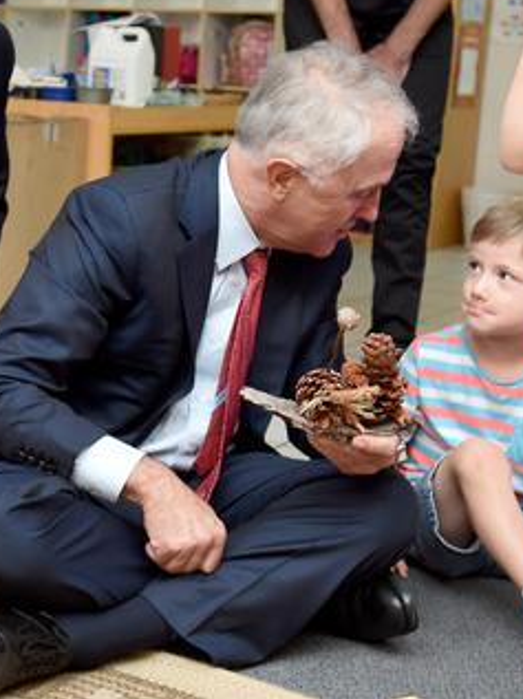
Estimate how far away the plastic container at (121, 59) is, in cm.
385.4
